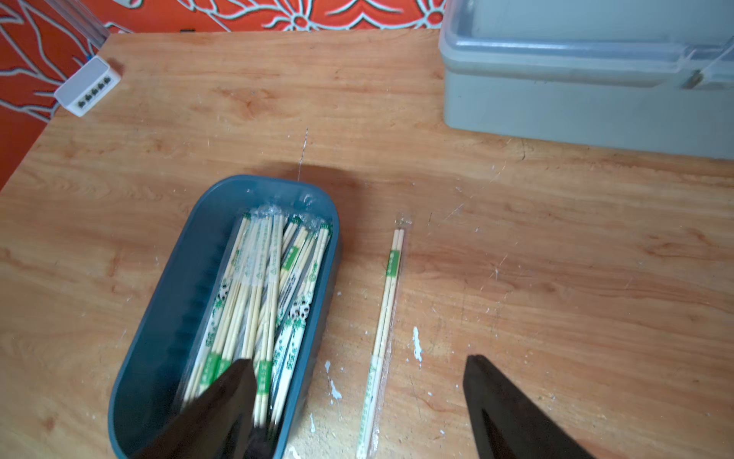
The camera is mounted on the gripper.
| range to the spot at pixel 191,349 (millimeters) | 279 |
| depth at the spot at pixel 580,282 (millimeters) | 239 |
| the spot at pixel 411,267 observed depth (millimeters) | 273 |
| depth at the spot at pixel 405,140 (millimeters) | 329 |
